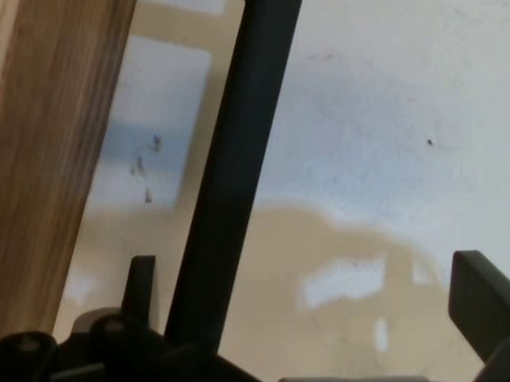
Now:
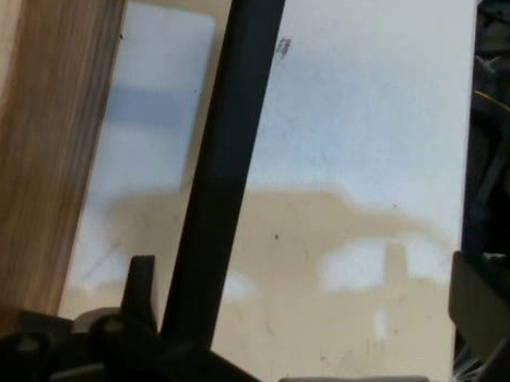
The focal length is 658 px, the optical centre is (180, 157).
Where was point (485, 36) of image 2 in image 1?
out of view
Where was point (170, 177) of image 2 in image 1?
hidden
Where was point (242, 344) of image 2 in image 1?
out of view
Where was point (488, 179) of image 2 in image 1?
out of view
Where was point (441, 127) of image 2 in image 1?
out of view
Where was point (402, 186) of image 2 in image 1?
out of view
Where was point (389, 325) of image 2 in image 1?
out of view
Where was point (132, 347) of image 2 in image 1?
on the gripper
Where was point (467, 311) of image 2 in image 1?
on the gripper
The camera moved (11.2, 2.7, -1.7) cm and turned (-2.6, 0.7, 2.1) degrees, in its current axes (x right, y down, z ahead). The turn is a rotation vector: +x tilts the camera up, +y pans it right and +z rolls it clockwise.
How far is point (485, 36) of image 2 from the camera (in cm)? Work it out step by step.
Same point in image 1: out of view, so can't triangulate
Estimated depth ≈ 66.2 cm
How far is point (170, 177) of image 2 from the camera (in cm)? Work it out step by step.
Same point in image 1: hidden, so can't triangulate
Estimated depth ≈ 25.7 cm
